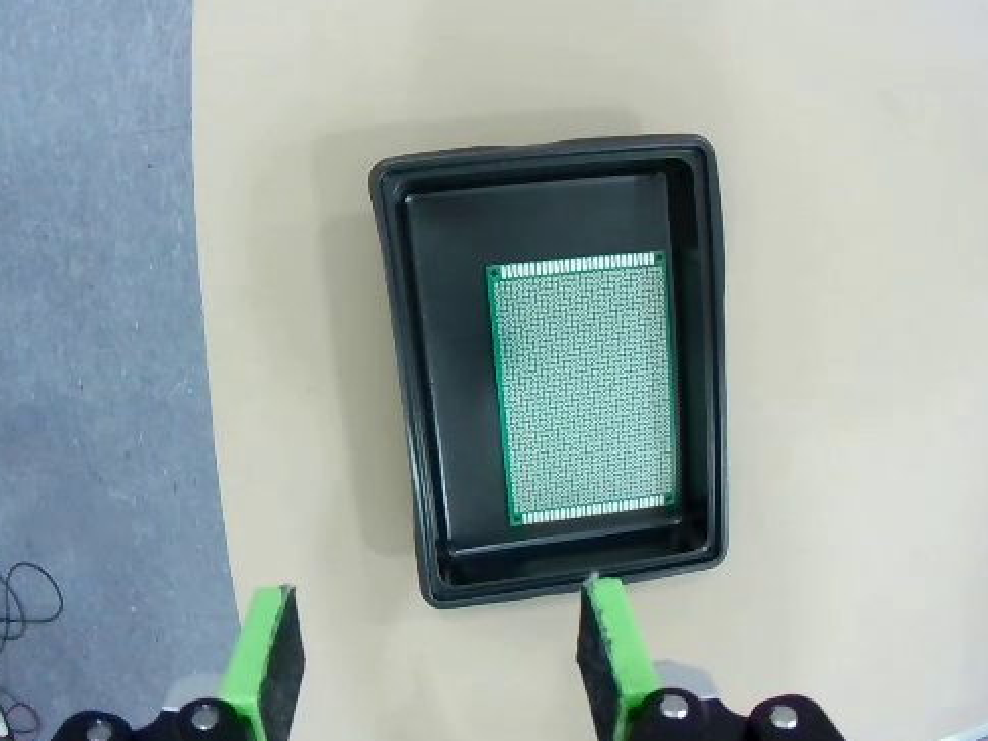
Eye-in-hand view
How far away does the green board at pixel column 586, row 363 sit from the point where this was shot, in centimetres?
Around 31.6 cm.
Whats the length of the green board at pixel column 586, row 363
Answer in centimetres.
Around 11.9 cm.
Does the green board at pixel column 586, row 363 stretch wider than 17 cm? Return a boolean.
False
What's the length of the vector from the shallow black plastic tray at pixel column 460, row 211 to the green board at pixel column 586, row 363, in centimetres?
Around 8.5 cm.
